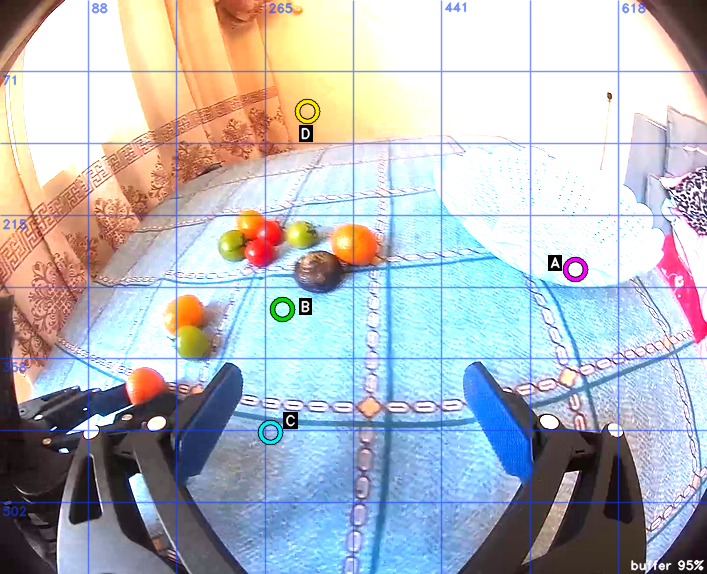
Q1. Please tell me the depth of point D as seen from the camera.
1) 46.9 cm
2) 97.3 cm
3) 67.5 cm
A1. 2) 97.3 cm

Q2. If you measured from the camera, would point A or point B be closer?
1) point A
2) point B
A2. 1) point A

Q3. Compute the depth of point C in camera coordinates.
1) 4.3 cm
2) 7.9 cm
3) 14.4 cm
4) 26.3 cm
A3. 3) 14.4 cm

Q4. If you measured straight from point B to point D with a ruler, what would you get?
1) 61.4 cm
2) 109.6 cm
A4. 2) 109.6 cm

